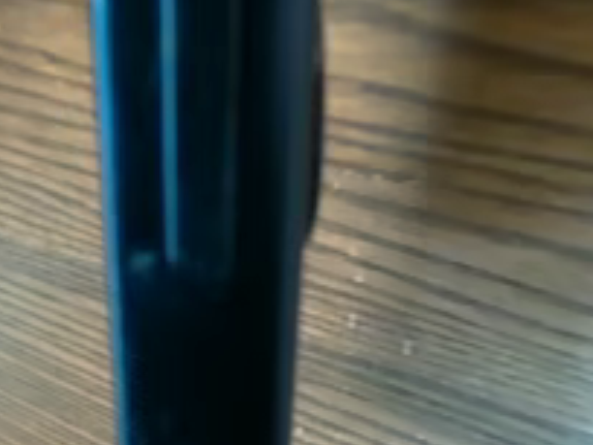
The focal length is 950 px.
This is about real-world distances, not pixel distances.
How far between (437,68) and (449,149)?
1.5 centimetres

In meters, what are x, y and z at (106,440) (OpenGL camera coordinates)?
(-0.052, -0.060, -0.255)

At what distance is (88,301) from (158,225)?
0.190 meters

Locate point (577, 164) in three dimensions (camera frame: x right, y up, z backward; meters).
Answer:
(0.046, 0.010, -0.158)

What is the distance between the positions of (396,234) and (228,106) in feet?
0.422

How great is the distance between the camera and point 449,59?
0.165 meters

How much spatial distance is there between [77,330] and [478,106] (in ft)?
0.433

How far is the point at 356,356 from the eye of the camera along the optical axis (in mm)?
197

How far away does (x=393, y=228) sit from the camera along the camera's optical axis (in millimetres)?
182

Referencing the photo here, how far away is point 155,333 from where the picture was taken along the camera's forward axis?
0.201ft

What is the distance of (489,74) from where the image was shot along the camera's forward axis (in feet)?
0.529

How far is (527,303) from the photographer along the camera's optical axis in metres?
0.171

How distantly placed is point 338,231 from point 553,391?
0.050 meters

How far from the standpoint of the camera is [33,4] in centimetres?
21.9

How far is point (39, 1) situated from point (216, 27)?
6.99 inches

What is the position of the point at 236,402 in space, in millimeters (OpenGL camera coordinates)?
(-4, -12, -63)

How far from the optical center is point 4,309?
0.867ft

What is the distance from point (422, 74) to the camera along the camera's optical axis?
0.552 ft
